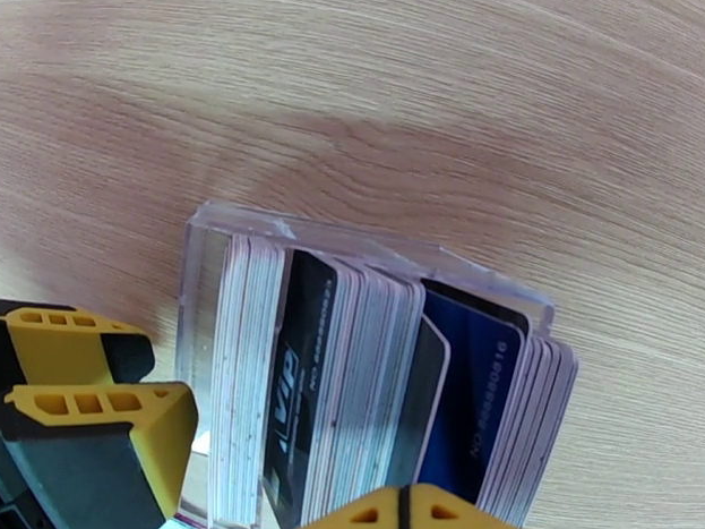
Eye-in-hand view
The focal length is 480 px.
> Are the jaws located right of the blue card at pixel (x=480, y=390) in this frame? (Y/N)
N
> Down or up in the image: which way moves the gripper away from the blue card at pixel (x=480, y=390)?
Down
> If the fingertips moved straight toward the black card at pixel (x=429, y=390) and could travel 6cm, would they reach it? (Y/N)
Y
